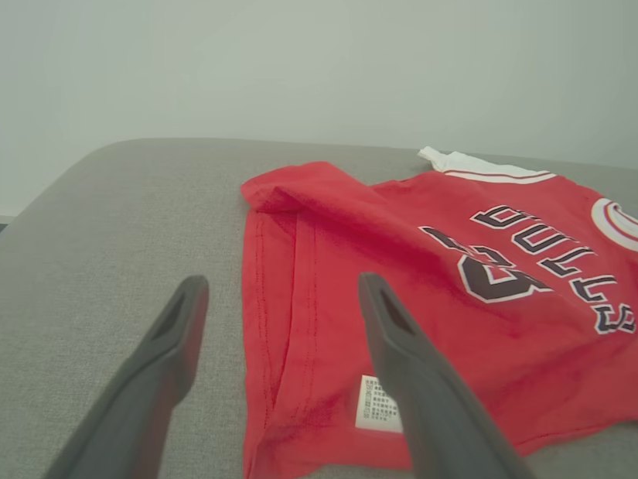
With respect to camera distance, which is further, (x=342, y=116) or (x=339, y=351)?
(x=342, y=116)

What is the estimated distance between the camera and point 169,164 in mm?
463

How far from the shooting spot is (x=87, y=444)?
0.184 feet

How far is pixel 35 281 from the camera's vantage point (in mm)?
286

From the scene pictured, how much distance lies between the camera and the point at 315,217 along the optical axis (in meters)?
0.344

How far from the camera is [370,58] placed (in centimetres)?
68.3

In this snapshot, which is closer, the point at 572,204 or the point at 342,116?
the point at 572,204

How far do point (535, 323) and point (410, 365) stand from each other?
0.234 meters

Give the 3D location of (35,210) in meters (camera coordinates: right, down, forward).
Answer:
(-0.294, -0.031, 0.371)

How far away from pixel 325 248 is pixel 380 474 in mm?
176

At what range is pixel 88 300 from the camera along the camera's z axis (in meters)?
0.272

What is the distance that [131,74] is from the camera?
0.683m

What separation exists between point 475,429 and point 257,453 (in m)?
0.177

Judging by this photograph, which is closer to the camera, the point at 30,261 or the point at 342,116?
the point at 30,261

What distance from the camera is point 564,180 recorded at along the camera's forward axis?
47.3 centimetres

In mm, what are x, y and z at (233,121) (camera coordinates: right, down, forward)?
(-165, -229, 738)

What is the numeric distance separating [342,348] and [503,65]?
65.8 cm

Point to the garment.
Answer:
(321,225)
